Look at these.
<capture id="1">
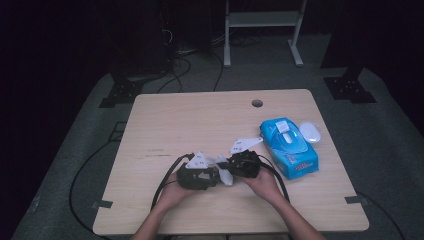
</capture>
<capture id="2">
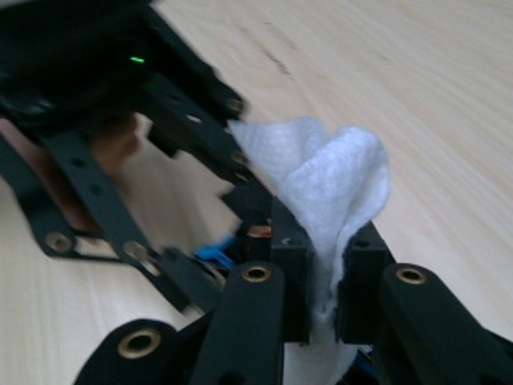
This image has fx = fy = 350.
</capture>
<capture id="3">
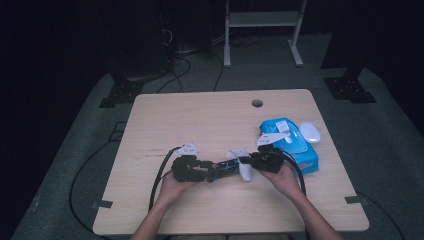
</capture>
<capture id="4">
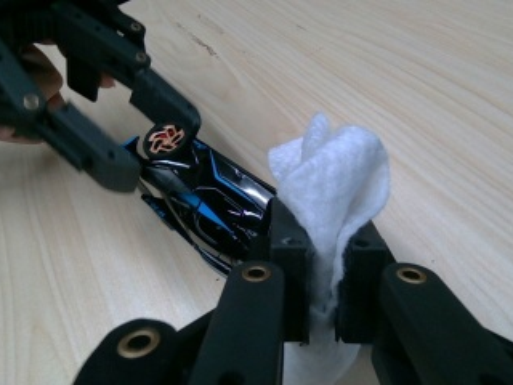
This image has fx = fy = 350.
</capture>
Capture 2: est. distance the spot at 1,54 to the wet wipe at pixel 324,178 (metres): 0.093
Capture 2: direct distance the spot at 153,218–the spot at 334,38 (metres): 0.231
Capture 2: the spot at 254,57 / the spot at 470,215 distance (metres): 0.218
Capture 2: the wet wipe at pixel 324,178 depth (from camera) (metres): 0.086
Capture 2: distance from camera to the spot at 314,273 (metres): 0.082
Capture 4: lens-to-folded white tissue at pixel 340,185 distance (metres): 0.087
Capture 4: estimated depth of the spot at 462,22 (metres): 0.278
